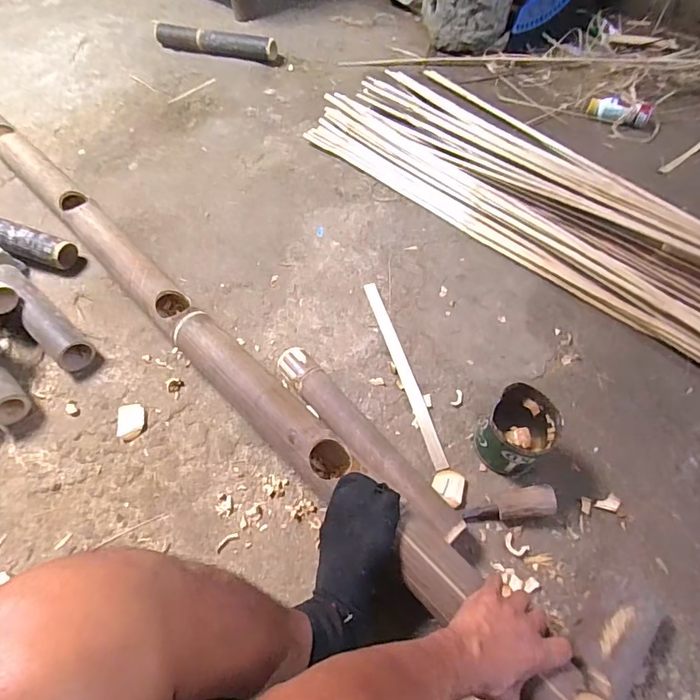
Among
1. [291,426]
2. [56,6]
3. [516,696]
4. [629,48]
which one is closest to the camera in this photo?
[516,696]

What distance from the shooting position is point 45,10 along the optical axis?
1.672 metres

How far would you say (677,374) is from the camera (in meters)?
0.762

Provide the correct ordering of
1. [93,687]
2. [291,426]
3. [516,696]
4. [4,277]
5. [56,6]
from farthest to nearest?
[56,6]
[4,277]
[291,426]
[516,696]
[93,687]

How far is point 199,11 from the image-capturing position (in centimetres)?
161.1

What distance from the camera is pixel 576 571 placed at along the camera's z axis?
2.049 ft

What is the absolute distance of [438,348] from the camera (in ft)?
2.708

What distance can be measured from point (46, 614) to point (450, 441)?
603 millimetres

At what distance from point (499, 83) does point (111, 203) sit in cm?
107.1

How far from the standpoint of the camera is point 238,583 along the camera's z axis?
1.214 ft

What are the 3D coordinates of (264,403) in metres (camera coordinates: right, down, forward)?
(-0.126, 0.079, 0.666)

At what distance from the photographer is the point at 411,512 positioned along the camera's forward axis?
0.578 metres

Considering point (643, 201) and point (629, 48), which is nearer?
point (643, 201)

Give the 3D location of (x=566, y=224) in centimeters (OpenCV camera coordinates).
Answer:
(44.5, -25.7, 92.8)

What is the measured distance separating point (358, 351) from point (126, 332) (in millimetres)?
459

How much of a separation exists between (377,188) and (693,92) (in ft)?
2.772

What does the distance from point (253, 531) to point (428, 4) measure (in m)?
1.552

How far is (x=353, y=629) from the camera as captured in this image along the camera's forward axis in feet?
1.663

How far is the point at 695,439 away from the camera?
71.2cm

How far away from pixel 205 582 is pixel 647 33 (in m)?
1.821

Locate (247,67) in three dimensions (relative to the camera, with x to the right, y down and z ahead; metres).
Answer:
(-0.314, -0.864, 1.385)

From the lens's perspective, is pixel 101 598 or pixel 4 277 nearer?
pixel 101 598

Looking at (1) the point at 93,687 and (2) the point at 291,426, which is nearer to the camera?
(1) the point at 93,687
